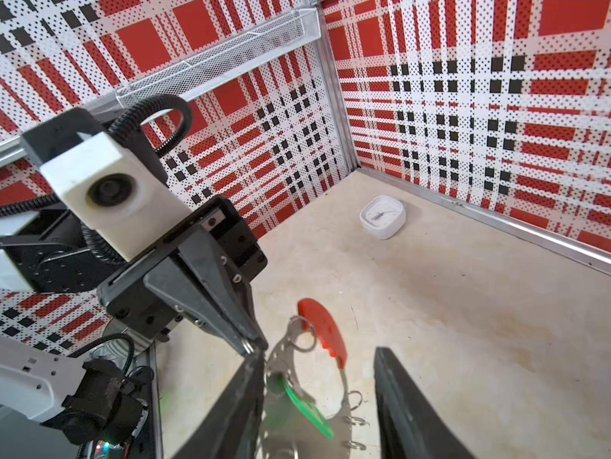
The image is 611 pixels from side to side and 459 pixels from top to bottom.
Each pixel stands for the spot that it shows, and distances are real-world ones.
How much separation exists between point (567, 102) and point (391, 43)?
33.7 cm

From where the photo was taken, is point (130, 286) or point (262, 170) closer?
point (130, 286)

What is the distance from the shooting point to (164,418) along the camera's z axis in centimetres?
48.0

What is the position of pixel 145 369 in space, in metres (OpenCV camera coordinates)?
(-0.330, 0.272, 0.555)

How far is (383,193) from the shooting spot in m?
0.708

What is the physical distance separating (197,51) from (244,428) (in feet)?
2.284

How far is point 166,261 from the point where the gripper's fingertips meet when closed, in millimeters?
118

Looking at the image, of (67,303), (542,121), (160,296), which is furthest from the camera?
(67,303)

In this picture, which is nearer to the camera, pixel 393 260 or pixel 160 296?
pixel 160 296

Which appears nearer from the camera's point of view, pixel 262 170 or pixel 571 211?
pixel 571 211

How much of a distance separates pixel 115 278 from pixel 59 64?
1.826 feet

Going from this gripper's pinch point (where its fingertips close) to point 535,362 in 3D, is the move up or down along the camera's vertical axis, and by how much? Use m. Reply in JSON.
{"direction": "down", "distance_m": 0.120}

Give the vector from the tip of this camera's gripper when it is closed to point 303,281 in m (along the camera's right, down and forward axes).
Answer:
(-0.007, 0.062, 0.493)

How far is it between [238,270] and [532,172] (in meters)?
0.556

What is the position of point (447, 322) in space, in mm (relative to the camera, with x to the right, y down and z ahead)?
(235, 142, 414)

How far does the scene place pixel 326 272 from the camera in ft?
1.903

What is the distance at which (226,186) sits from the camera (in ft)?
2.399

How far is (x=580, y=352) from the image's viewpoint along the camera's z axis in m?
0.326

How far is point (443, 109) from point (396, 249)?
29.9 centimetres

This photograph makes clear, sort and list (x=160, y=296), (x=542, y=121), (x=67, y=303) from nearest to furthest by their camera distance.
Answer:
(x=160, y=296)
(x=542, y=121)
(x=67, y=303)

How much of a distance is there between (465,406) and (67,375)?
54.9 cm

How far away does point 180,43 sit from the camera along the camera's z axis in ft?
1.841

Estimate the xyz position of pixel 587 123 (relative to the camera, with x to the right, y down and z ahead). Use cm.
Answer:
(41.6, -14.6, 35.5)

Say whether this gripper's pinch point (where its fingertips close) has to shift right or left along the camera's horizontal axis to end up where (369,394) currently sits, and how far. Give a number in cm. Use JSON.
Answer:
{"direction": "right", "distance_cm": 9.3}

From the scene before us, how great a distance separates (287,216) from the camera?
0.873 metres

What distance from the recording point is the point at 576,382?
30.8 centimetres

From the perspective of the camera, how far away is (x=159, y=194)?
0.159m
